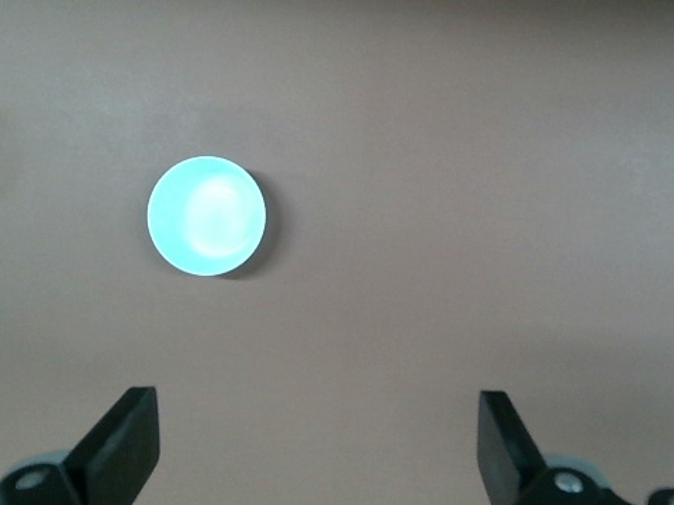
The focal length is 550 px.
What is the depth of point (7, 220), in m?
0.587
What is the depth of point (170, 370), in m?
0.576
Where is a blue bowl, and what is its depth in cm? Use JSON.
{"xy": [206, 217], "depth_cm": 58.1}
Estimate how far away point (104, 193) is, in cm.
58.7
